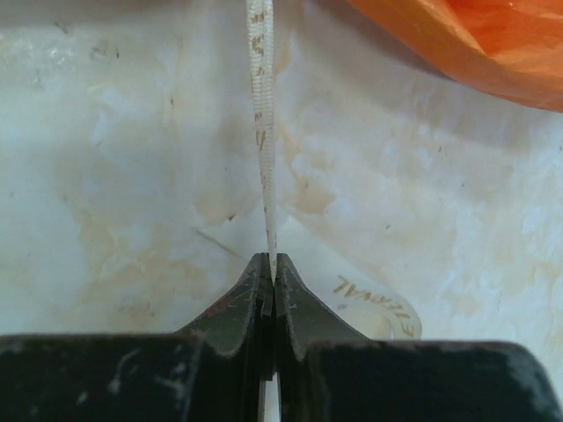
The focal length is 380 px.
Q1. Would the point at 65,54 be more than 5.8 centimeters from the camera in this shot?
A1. yes

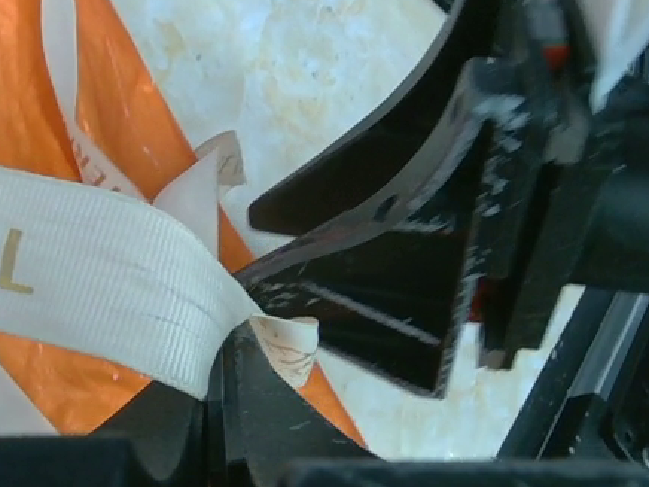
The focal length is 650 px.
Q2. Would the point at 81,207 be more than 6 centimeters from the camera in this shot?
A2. yes

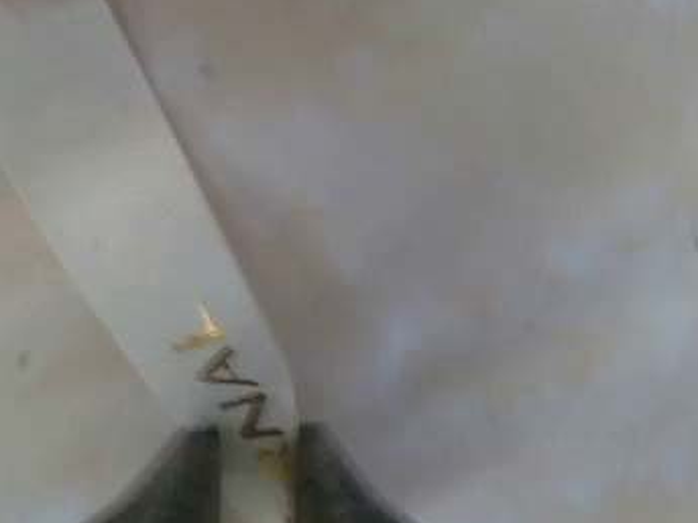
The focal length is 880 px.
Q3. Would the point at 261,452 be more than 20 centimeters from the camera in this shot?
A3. no

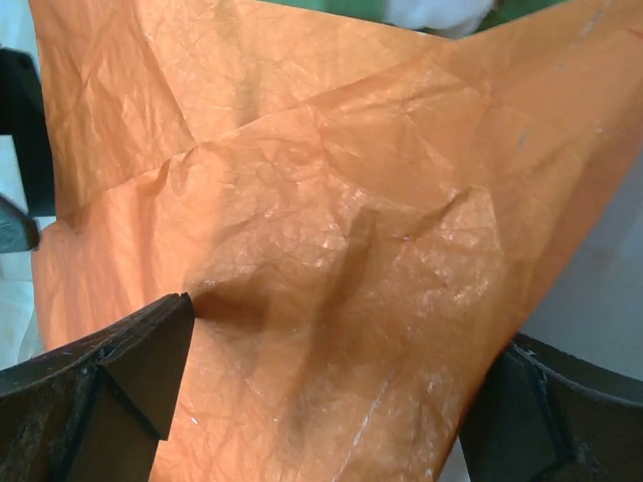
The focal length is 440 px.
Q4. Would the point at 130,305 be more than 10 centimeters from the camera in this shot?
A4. yes

